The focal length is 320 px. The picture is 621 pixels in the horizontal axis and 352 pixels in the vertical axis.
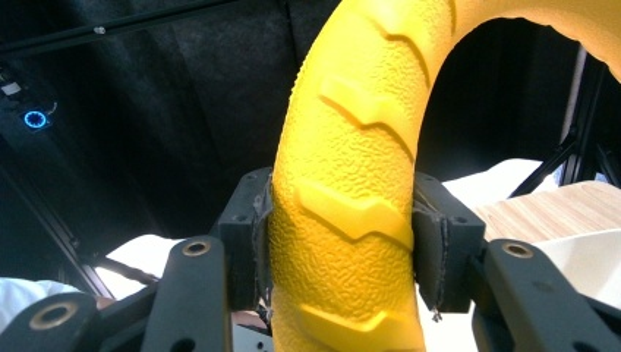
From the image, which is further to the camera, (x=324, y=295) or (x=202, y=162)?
(x=202, y=162)

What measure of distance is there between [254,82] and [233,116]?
0.14 metres

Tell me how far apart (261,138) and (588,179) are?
1294mm

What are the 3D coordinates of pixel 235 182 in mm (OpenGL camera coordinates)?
(-289, -22, -1245)

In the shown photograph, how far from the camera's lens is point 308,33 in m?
1.06

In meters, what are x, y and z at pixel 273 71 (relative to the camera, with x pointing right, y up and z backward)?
(-0.123, 0.363, -1.093)

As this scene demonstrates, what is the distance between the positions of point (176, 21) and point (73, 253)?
3.094ft

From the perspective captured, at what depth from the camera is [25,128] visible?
1.08 metres

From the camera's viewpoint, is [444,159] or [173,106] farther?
[444,159]

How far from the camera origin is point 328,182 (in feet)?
0.26

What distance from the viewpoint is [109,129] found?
1.12 metres

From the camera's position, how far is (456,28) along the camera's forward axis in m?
0.09

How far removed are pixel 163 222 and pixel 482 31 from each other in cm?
144.1

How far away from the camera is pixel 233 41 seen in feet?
3.35

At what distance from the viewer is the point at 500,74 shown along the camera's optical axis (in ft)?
3.98

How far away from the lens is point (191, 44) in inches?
39.30

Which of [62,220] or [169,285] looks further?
[62,220]

